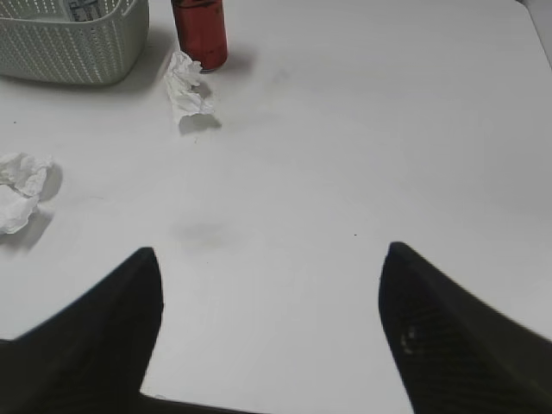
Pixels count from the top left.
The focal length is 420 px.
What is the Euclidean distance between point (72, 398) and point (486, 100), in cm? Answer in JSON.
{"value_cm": 50.0}

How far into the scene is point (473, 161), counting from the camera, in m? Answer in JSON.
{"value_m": 0.418}

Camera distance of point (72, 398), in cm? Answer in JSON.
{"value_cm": 6.7}

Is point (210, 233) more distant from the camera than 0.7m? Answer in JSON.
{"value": false}

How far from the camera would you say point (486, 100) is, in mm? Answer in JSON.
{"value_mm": 471}

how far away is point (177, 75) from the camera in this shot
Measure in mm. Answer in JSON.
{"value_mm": 455}

